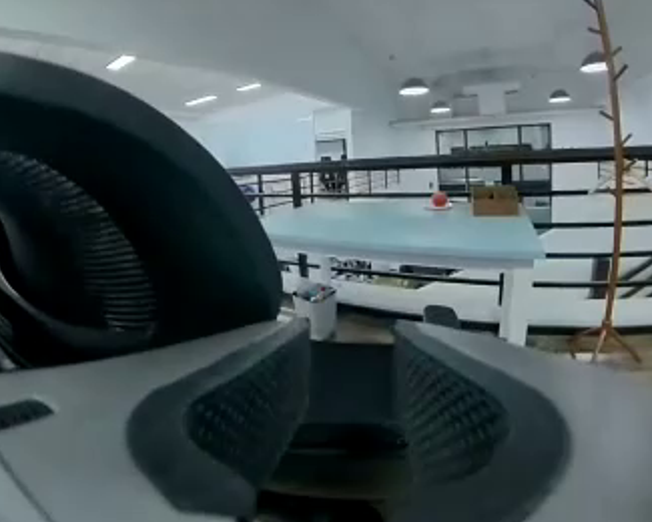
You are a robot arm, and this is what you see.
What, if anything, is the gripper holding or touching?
The gripper does not appear to be holding or touching any object.
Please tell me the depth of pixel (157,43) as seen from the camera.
Approximately 7.7 feet.
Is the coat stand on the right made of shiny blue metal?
No, the coat stand is brown and appears to be wooden.
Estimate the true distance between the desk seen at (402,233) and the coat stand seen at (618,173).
Approximately 3.3 feet.
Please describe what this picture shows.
The picture shows a gripper's view of a bright indoor space with a pale blue-topped table bearing a red round object and a brown box, a wastebasket, a wooden coat stand and a black railing behind.
